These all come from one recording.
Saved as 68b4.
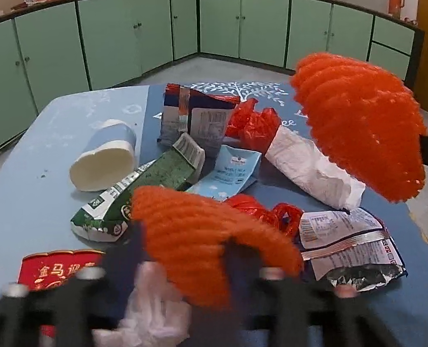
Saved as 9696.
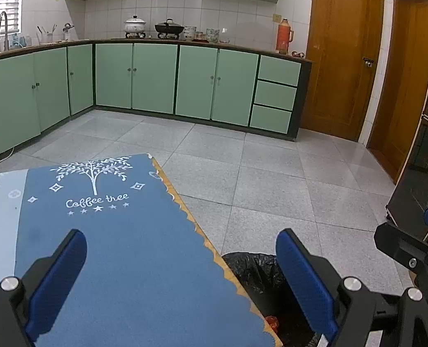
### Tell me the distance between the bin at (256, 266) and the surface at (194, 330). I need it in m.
0.408 meters.

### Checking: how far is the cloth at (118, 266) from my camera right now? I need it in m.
0.348 meters.

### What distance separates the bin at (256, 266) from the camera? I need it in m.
0.659 meters.

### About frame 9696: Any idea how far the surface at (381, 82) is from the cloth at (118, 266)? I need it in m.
3.042 meters.

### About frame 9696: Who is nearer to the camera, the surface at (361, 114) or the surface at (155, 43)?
The surface at (155, 43).

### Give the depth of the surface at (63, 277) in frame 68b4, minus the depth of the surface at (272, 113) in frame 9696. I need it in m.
-2.104 meters.

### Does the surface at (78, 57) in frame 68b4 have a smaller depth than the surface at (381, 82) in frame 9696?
Yes.

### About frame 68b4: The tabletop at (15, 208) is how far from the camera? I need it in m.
0.227 meters.

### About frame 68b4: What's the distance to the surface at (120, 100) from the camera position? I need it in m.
0.434 meters.

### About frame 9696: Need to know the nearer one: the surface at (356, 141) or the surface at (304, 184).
The surface at (304, 184).

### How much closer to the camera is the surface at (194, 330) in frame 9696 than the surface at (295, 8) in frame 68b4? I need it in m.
1.460 meters.

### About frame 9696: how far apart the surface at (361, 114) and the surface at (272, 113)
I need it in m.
1.277 meters.

